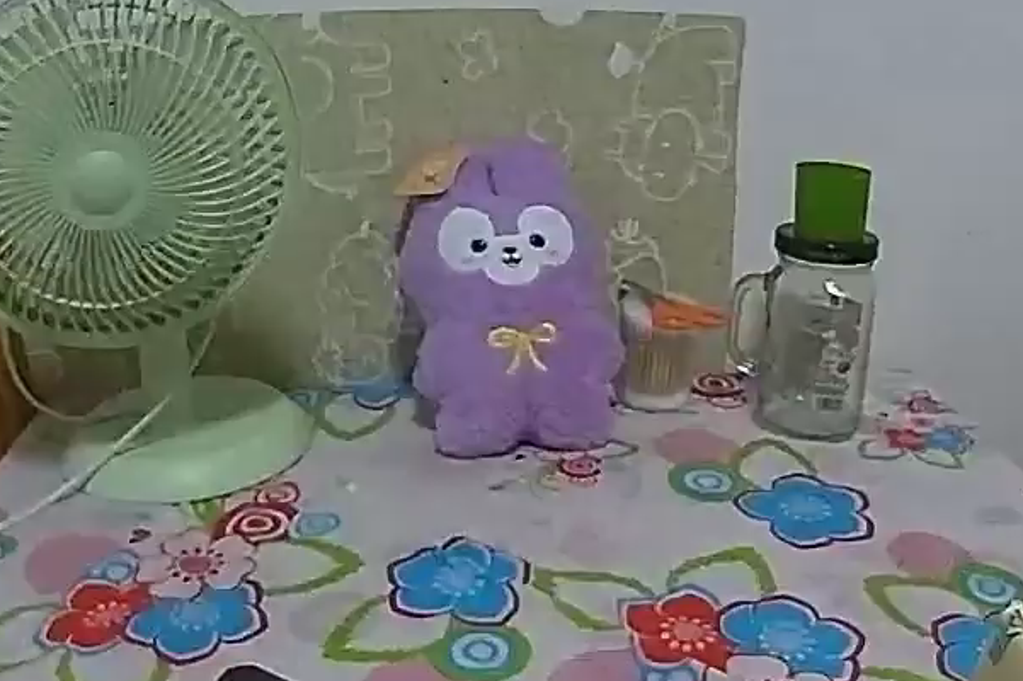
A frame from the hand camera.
The purple plush toy measures 13.2 cm across.
The camera sees the green desk fan at a depth of 49.2 cm.
Looking through the camera, the purple plush toy is about 68.2 cm away.
